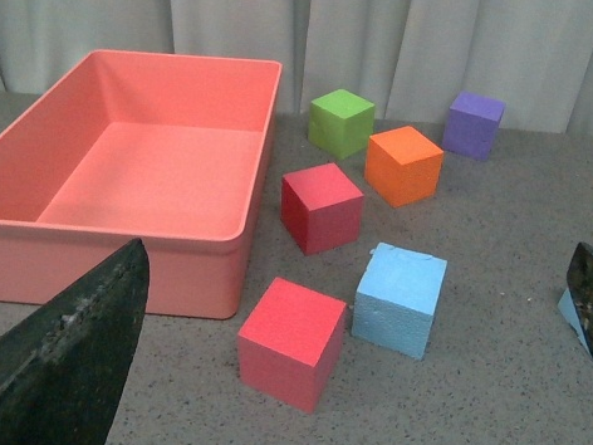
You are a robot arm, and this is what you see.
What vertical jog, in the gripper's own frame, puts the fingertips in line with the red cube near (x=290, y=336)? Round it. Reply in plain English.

Target offset 8 inches down.

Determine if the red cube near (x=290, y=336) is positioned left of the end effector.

Yes

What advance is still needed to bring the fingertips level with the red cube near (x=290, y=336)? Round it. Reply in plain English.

6 inches more.

